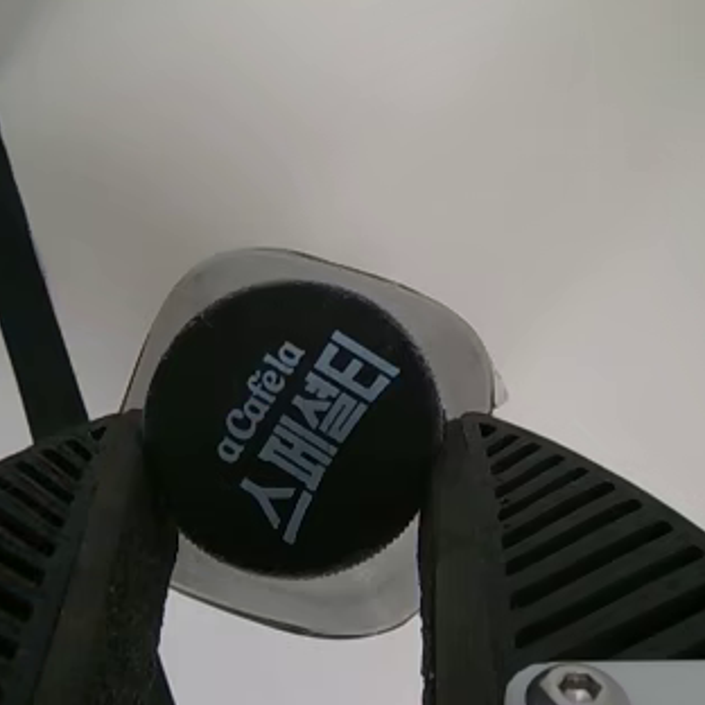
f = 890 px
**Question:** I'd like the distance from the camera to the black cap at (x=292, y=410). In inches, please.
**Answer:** 4 in

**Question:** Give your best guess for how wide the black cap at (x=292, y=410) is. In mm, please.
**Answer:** 37 mm

